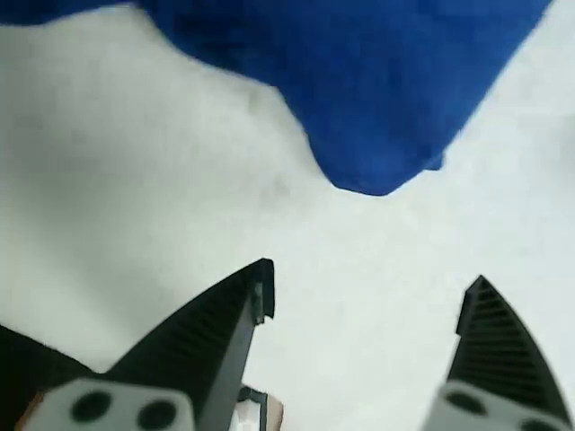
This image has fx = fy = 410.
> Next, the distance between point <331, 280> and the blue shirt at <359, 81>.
0.103 meters
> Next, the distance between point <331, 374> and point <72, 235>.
0.172 meters
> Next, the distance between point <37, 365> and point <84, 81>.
0.199 meters
